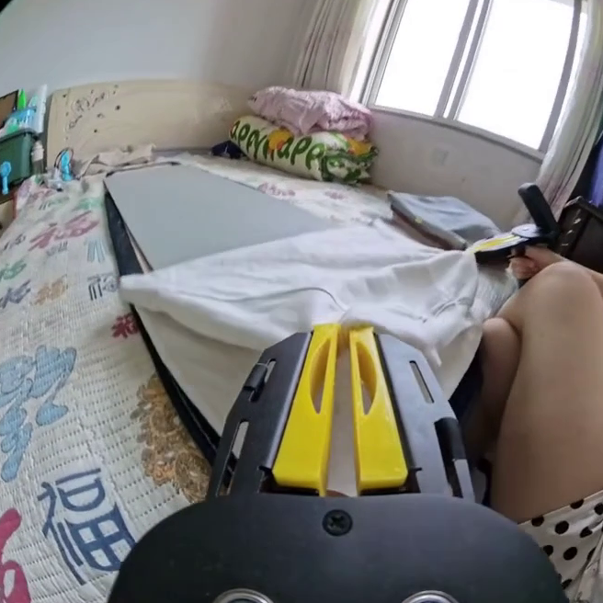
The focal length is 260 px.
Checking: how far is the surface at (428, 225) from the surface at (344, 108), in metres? approximately 1.40 meters
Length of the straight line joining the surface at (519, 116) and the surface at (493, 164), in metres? approximately 0.61 meters
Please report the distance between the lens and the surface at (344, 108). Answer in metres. approximately 1.64 meters
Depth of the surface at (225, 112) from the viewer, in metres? approximately 2.29 meters
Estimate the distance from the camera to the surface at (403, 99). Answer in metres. approximately 1.91 meters
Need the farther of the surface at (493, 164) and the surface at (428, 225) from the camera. the surface at (493, 164)
